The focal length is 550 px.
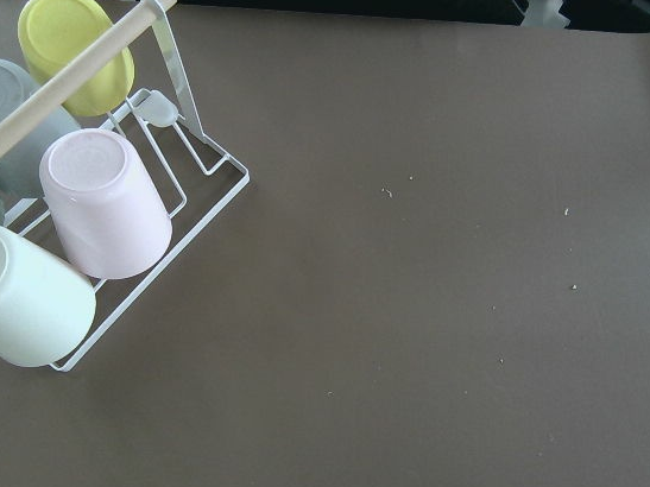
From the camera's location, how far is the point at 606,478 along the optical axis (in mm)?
447

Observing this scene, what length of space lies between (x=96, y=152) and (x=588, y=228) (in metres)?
0.424

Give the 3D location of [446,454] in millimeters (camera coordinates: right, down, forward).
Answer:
(98, 171, 444)

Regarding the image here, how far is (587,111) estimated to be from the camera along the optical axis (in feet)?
1.818

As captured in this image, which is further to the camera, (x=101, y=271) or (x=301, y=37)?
(x=301, y=37)

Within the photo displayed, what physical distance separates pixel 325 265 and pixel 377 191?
0.283ft

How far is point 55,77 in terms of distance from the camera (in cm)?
32.8

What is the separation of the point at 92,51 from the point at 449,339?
0.346m

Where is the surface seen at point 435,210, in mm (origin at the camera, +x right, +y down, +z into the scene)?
(101, -30, 509)

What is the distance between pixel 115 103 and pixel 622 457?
49.9 centimetres

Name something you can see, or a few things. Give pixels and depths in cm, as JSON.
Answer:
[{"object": "cup rack", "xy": [210, 216], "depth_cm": 48.8}]

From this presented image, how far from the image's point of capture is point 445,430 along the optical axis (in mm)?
450

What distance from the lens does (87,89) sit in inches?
15.47

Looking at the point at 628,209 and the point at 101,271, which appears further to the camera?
the point at 628,209

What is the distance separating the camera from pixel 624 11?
1.985 ft

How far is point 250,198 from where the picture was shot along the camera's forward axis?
50.0 cm

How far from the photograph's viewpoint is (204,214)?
491 millimetres

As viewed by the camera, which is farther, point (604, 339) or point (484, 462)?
point (604, 339)
